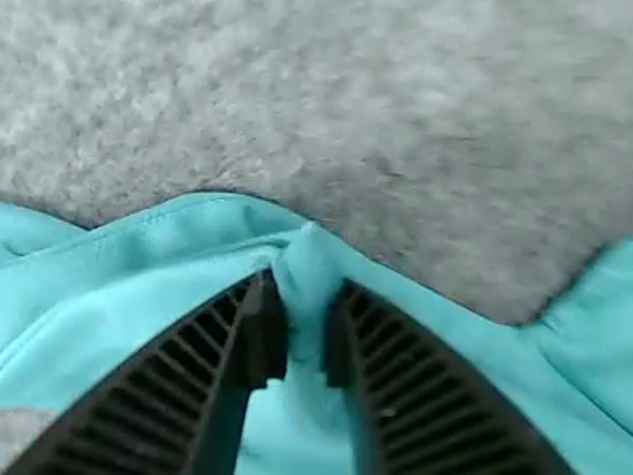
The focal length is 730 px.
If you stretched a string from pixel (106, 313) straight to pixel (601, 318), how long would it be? Estimated: 109 mm.
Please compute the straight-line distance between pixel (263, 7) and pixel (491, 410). Best guess: 100 mm.
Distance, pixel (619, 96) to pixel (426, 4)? 51 mm or so.
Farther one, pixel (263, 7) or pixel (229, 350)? That's pixel (263, 7).
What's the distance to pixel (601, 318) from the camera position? Depth: 167 mm.
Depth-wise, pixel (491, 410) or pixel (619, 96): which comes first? The closer one is pixel (491, 410).
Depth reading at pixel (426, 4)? Roughly 156 mm from the viewpoint.
